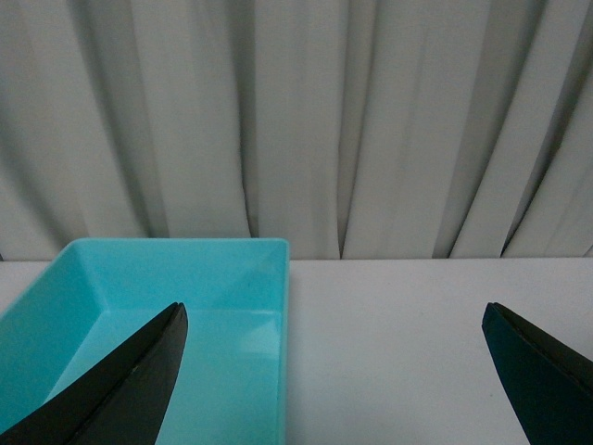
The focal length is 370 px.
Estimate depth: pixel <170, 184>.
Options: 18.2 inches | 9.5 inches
18.2 inches

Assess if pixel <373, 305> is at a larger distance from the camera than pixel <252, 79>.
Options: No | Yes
Yes

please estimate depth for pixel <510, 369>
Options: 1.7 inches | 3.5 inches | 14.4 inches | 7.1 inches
3.5 inches

